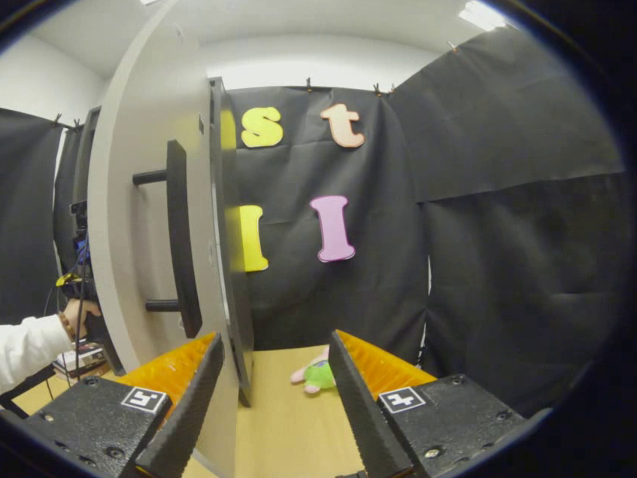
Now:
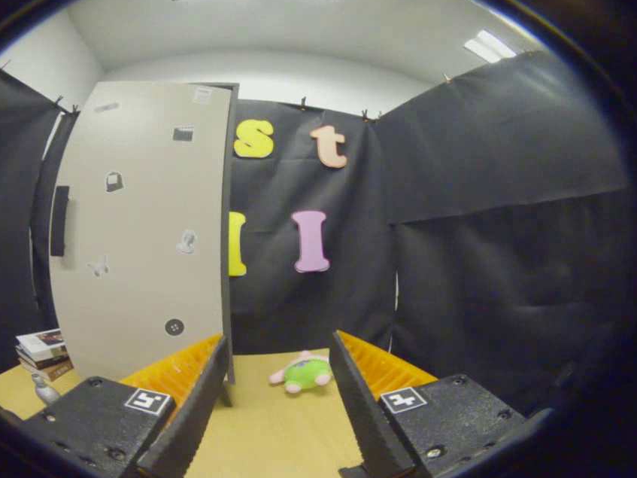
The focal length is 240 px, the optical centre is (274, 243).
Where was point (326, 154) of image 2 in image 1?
[340, 134]
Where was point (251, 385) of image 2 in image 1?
[272, 384]
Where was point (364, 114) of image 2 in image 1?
[376, 88]
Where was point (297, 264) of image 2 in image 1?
[320, 254]
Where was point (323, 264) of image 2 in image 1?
[348, 252]
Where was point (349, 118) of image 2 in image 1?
[360, 94]
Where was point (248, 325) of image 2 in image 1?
[273, 320]
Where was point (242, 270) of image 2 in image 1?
[264, 264]
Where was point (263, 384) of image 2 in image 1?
[285, 383]
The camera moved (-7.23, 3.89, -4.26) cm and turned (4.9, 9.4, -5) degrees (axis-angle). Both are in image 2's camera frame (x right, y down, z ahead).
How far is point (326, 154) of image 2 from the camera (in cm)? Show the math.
In image 1: (340, 134)
Lens distortion: too large to triangulate
Depth ~ 106.1 cm
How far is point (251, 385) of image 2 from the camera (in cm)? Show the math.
In image 1: (272, 384)
Lens distortion: too large to triangulate
Depth ~ 64.3 cm
